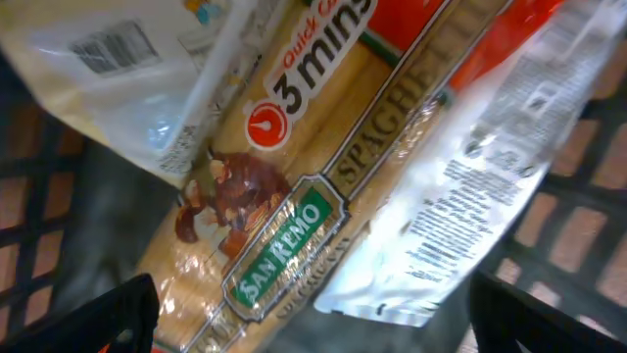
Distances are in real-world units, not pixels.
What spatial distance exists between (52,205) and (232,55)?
12.9cm

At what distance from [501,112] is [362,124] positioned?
58 mm

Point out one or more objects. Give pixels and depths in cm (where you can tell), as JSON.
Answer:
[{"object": "clear bag", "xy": [108, 68]}, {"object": "white packet", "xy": [470, 205], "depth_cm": 14.3}, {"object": "barcode", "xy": [116, 46], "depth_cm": 11.9}, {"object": "spaghetti pack", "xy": [293, 196], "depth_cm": 13.0}]

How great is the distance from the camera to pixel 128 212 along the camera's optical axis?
190mm

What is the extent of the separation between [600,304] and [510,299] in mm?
69

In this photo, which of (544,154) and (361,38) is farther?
(544,154)

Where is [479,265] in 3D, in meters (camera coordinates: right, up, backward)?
(0.088, -0.047, -0.169)

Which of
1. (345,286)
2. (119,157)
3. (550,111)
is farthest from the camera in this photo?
(119,157)

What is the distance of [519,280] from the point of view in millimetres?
147

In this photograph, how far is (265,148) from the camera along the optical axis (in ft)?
0.422

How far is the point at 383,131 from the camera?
0.379ft

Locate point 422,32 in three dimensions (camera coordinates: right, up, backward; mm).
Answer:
(36, 48, -105)

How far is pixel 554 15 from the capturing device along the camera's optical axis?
11.2 centimetres

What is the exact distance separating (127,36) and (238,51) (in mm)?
42

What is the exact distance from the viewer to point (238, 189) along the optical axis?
0.442 feet

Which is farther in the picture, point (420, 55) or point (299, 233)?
point (299, 233)

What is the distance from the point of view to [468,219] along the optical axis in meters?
0.146

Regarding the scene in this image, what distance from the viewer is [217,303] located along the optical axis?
5.98 inches
